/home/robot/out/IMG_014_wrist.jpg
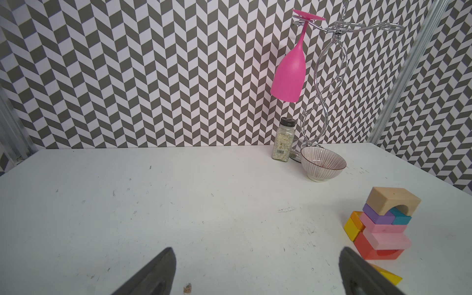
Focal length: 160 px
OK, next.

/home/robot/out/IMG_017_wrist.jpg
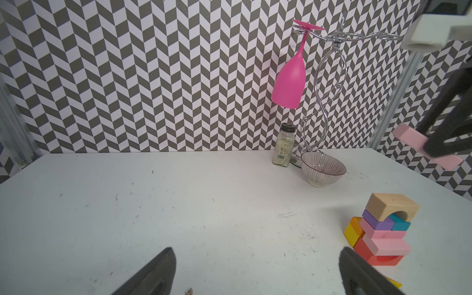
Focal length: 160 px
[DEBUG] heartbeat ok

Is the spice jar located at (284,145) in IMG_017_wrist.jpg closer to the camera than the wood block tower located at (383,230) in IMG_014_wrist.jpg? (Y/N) N
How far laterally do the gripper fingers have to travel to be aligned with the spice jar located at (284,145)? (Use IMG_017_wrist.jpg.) right: 0.092 m
